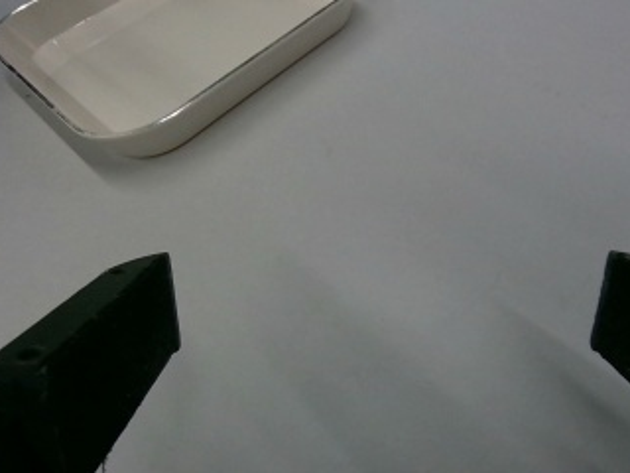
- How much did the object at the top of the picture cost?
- I can't tell its price from the photo.
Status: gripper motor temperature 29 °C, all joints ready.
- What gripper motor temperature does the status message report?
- The reported gripper motor temperature is 29 °C.
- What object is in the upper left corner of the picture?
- A shallow off-white tray
- Looking at this photo, what's the depth of the surface at 67,316 (inches)?
- Around 2.6 inches
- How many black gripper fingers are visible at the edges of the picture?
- Two fingers
